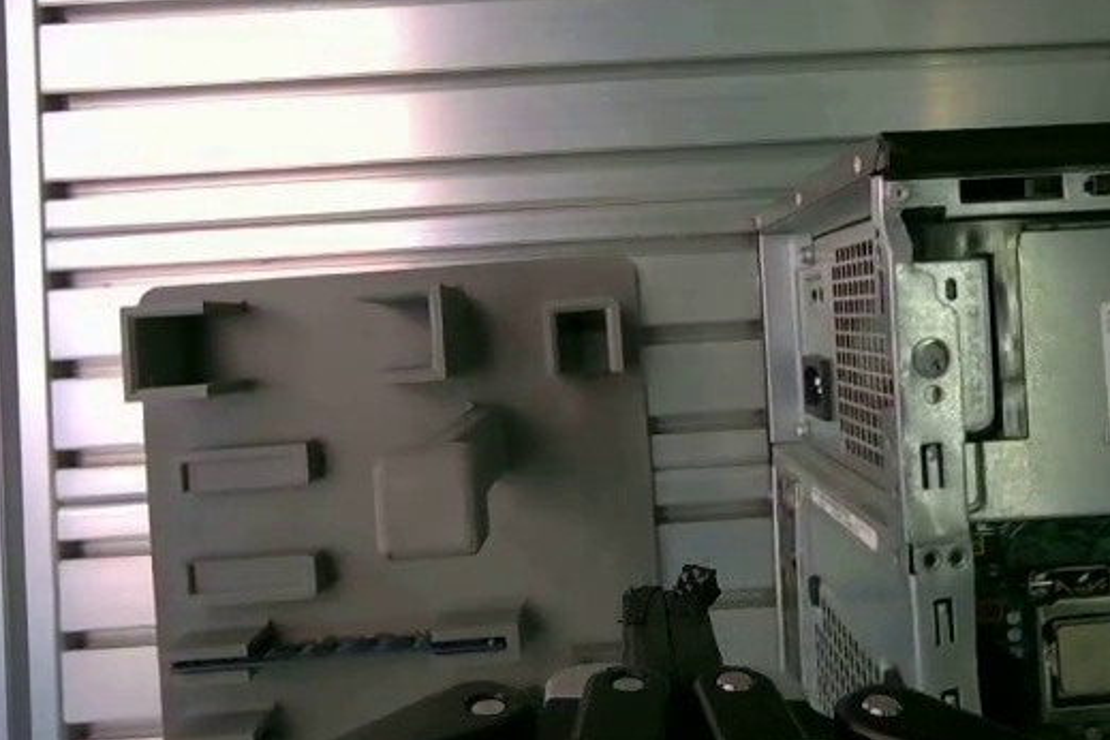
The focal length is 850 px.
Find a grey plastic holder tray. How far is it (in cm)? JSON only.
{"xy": [403, 458], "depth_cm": 23.1}
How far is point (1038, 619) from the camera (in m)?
0.356
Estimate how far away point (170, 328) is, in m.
0.353
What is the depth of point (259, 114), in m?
0.377
